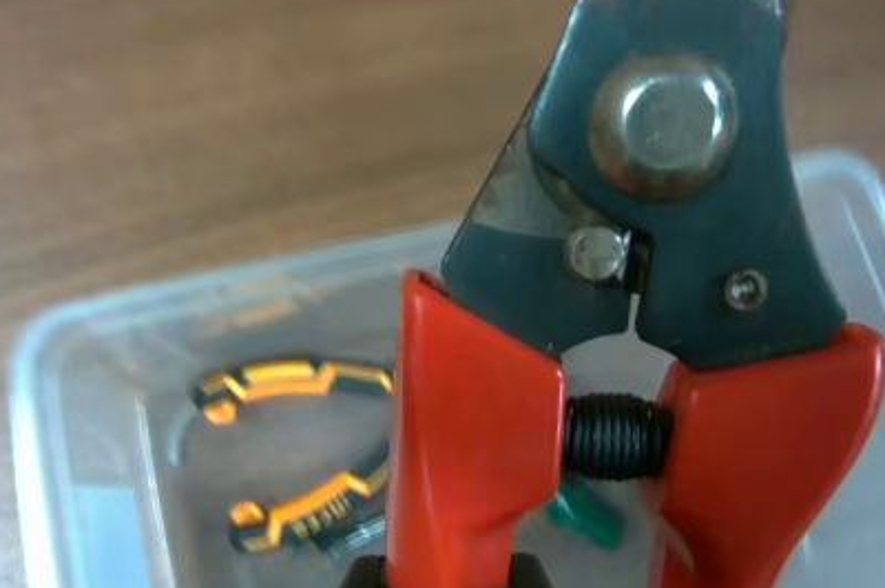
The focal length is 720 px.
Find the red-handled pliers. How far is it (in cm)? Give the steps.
Pixel: (636, 202)
Edges: (404, 292), (866, 436)
Apparent size = √((866 − 404)² + (436 − 292)²) = 484 px
Physical size ≈ 5.3 cm
Distance = focal length × physical size / apparent size = 720 × 5.3 / 484 = 7.9 cm
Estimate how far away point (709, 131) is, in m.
0.070
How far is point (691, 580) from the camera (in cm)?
8.5
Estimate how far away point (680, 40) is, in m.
0.069
